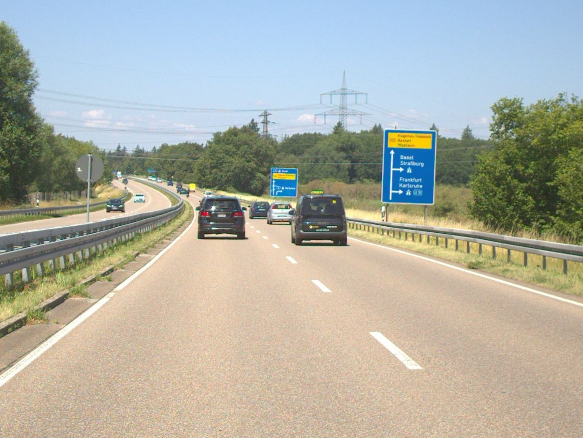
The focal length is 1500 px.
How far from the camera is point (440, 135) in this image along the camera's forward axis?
7171 cm

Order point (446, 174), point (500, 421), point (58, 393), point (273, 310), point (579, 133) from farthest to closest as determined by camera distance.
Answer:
point (446, 174) > point (579, 133) > point (273, 310) > point (58, 393) > point (500, 421)

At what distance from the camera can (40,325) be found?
18.6 metres

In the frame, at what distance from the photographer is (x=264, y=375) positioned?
527 inches

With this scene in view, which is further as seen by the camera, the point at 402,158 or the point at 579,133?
the point at 402,158

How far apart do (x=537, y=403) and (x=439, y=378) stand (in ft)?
5.64

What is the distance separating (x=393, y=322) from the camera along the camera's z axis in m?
19.6

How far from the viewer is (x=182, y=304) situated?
2234 cm

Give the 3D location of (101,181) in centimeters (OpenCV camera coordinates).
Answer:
(-498, -97, 3926)

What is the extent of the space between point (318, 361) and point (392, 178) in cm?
5720

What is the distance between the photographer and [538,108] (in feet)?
184

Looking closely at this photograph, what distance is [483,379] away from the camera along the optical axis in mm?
13336

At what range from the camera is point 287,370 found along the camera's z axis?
1385 centimetres

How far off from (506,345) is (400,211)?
47.9 m

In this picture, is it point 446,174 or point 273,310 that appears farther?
point 446,174

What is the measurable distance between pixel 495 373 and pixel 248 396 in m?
2.87

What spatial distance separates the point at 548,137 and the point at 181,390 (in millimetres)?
42679

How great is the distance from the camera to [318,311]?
21.0 meters

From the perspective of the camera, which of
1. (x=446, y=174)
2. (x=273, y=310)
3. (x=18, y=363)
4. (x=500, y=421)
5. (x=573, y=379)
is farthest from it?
(x=446, y=174)

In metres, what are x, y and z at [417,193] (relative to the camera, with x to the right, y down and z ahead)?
(6.02, -1.22, 71.76)

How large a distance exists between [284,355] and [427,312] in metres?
6.44

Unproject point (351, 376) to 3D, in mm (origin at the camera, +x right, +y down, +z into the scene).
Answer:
(535, 1393, 13351)
